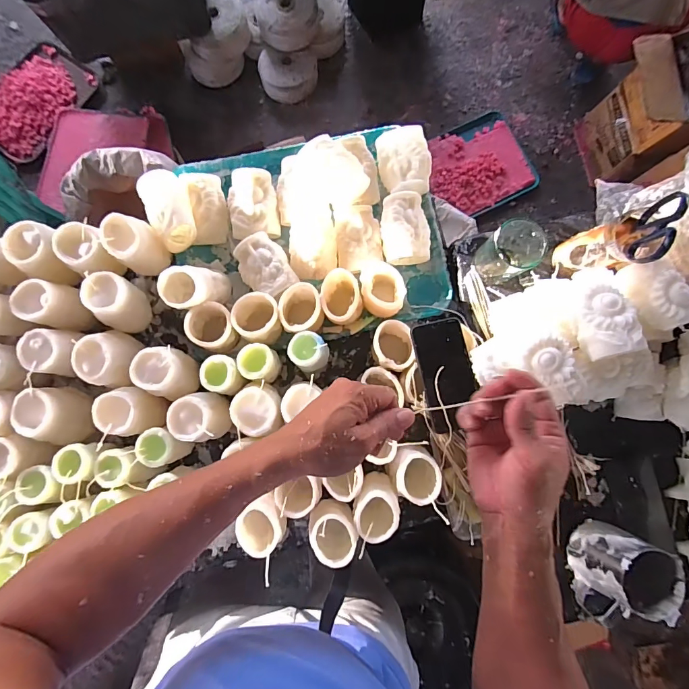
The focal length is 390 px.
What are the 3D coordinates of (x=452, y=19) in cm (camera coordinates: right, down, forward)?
(40.4, -121.9, 145.6)

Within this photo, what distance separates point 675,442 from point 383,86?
56.23 inches

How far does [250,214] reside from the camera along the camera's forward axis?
2.046 ft

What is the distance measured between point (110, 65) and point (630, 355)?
1889mm

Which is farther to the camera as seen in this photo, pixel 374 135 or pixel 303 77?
pixel 303 77

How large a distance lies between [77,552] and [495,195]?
4.820ft

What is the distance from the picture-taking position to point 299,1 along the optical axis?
4.193ft

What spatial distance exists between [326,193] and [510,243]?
11.93 inches

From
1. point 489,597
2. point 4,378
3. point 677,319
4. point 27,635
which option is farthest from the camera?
point 4,378

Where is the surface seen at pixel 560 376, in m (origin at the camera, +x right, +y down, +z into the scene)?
(0.271, 0.040, 0.487)

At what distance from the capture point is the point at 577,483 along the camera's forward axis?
22.89 inches

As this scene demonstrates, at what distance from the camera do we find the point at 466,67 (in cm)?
144.9

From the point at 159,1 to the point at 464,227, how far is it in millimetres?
1156

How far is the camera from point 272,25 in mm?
1314

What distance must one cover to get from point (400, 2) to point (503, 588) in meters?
1.77

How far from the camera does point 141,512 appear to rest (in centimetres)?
30.5

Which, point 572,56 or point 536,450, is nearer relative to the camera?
point 536,450

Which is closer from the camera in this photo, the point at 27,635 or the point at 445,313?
the point at 27,635

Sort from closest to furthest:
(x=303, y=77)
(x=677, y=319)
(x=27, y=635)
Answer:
(x=27, y=635), (x=677, y=319), (x=303, y=77)

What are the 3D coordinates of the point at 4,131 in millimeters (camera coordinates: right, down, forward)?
(-1199, -752, 1370)

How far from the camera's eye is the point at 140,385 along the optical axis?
21.36 inches

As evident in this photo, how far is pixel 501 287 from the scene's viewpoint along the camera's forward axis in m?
0.62

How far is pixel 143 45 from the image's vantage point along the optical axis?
4.254 feet
